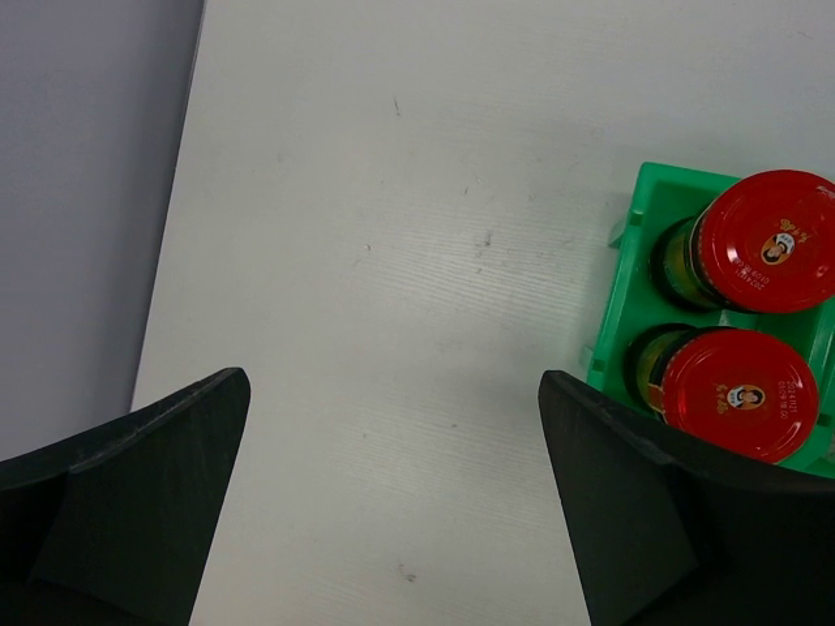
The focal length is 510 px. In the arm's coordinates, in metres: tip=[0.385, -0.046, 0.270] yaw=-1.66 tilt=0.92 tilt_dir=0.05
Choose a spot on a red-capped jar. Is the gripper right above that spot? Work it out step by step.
Red-capped jar: at (758, 253)
Spot straight below the gripper: (465, 351)
Error right in the picture ≈ 0.146 m
Error up in the picture ≈ 0.051 m
Picture right, in the arm's axes = (cos(yaw), sin(yaw)) = (cos(-1.66), sin(-1.66)) = (-0.089, -0.996)
Picture up, in the arm's axes = (-sin(yaw), cos(yaw)) = (0.996, -0.089)
Move = error right × picture right + error up × picture up = 0.146 × (-0.089, -0.996) + 0.051 × (0.996, -0.089) = (0.038, -0.150) m
Goal = tip + move = (0.385, -0.046) + (0.038, -0.150) = (0.423, -0.196) m
Length of the move = √(0.038² + (-0.150)²) = 0.155 m
Lined up (within 0.02 m)? 0.155 ≥ 0.02, so no
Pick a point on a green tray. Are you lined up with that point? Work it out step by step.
Green tray: at (671, 194)
Spot straight below the gripper: (465, 351)
Error right in the picture ≈ 0.127 m
Error up in the picture ≈ 0.097 m
Picture right, in the arm's axes = (cos(yaw), sin(yaw)) = (cos(-1.66), sin(-1.66)) = (-0.089, -0.996)
Picture up, in the arm's axes = (-sin(yaw), cos(yaw)) = (0.996, -0.089)
Move = error right × picture right + error up × picture up = 0.127 × (-0.089, -0.996) + 0.097 × (0.996, -0.089) = (0.085, -0.135) m
Goal = tip + move = (0.385, -0.046) + (0.085, -0.135) = (0.470, -0.181) m
Length of the move = √(0.085² + (-0.135)²) = 0.160 m
Lined up (within 0.02 m)? 0.160 ≥ 0.02, so no
